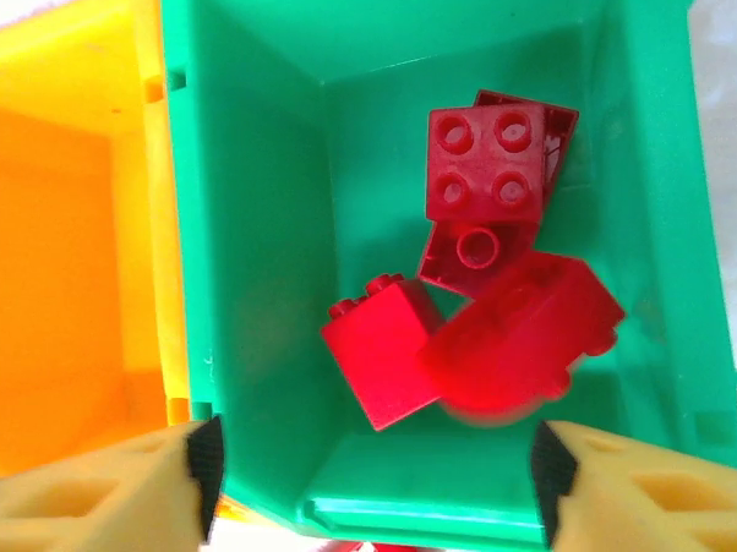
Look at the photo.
How far ahead of the fingertips, in the direction they point, is the green bin seen at <309, 74> (cm)? Reply in plain English.

Approx. 12.9 centimetres.

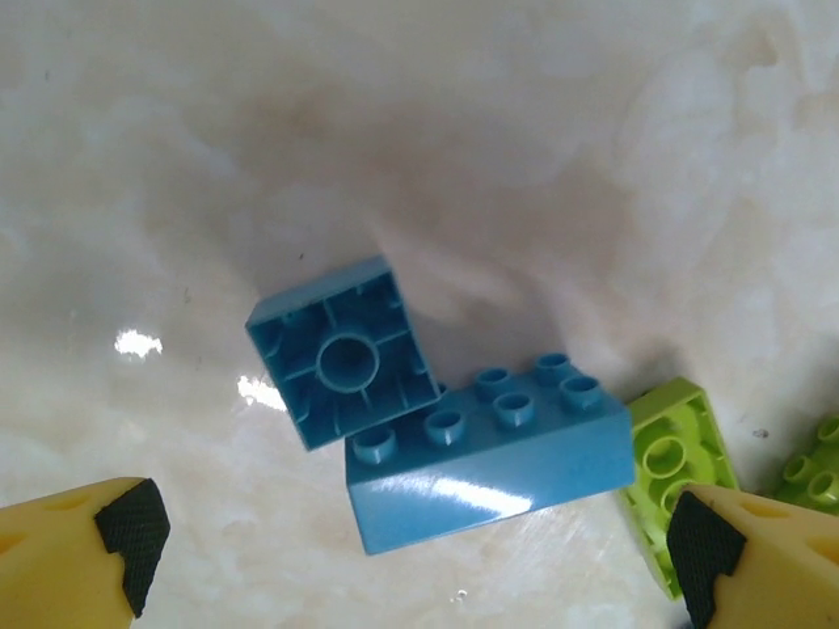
How far ahead of the fingertips, in the direction they point, is the blue brick seen at <507, 446> (cm)? Reply in plain English.

Approx. 1.8 centimetres.

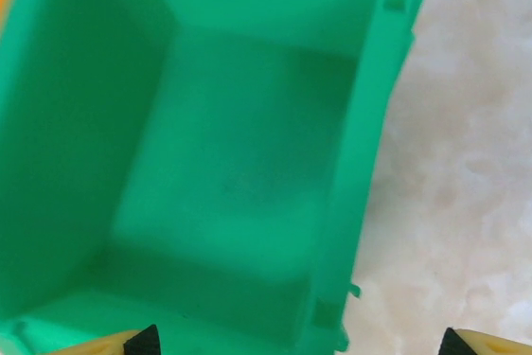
How far ahead of the fingertips, in the direction they point, is the green bin seen at <186, 122> (cm)? Reply in plain English.

Approx. 11.9 centimetres.

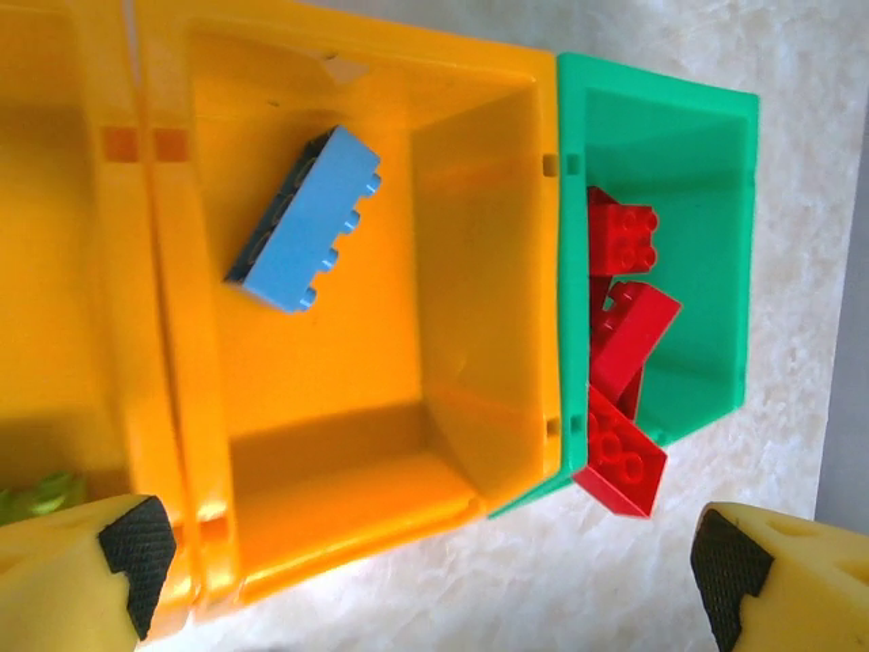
How far ahead of the fingertips, in the direction they point, is the blue brick seen at <312, 209> (cm)? Reply in plain English.

Approx. 10.8 centimetres.

